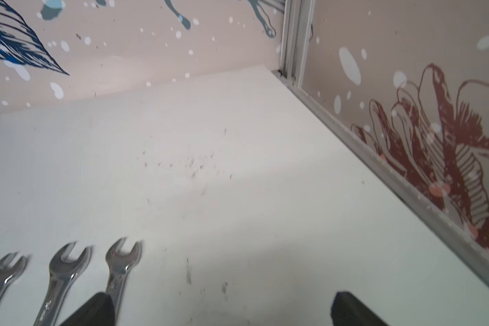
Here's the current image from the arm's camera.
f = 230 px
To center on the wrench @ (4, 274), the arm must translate left.
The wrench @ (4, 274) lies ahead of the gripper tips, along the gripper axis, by 0.08 meters.
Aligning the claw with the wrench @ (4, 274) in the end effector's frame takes 0.19 meters to the left and 0.08 meters down.
